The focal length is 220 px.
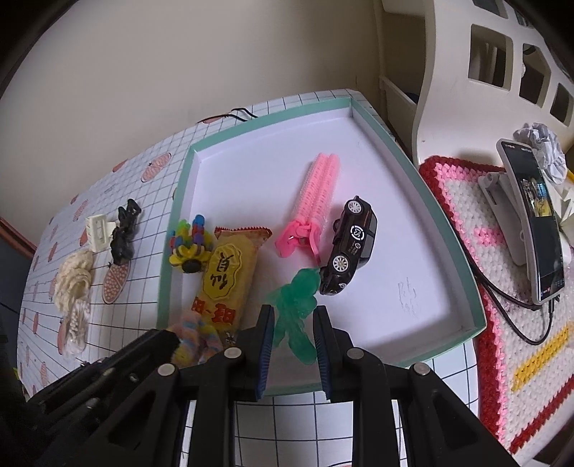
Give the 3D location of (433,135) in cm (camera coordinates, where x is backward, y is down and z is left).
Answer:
(-17.7, -12.8, -15.5)

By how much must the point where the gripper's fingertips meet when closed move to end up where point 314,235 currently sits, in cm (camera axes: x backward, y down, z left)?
(-2.3, -4.9, -1.5)

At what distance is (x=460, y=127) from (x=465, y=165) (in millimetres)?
47

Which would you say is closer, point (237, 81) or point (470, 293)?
point (470, 293)

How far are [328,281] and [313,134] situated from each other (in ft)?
0.652

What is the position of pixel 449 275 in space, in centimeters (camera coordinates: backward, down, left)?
(-13.5, 1.6, -11.9)

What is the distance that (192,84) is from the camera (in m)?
0.338

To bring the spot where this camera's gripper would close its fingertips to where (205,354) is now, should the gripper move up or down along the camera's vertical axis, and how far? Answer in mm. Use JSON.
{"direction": "down", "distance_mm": 28}

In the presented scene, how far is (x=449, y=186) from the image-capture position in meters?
0.186

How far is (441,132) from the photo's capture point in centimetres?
17.2

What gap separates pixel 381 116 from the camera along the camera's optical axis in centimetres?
40.9

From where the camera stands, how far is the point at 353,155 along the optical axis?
0.706 feet

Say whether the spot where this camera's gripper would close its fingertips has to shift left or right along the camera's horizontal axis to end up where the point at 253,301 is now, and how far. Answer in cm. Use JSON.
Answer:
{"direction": "left", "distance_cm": 3.0}

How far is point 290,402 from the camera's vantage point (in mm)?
129

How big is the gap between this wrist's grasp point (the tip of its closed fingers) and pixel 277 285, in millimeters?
42

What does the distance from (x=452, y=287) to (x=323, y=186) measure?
5.11 inches

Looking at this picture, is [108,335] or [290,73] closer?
[108,335]

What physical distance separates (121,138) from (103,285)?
44.8 cm

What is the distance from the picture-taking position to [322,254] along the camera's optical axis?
169 millimetres

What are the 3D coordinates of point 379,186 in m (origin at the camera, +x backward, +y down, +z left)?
(-0.190, -0.064, -0.084)

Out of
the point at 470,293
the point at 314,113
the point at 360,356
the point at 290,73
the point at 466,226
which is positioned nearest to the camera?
the point at 360,356

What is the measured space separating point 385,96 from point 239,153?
1.162 feet

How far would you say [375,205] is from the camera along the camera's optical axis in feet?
0.596

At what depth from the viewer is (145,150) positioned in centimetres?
38.0

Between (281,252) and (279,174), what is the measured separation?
0.328ft

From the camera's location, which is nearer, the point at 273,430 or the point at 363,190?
the point at 273,430

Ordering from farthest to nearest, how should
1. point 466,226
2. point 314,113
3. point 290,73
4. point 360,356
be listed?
point 290,73 > point 314,113 > point 466,226 > point 360,356
